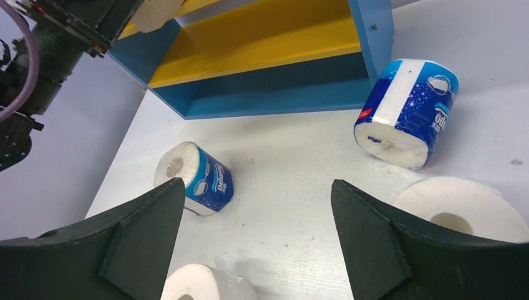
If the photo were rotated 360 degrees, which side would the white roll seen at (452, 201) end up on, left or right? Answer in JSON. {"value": "right"}
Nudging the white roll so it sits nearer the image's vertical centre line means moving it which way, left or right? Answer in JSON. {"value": "left"}
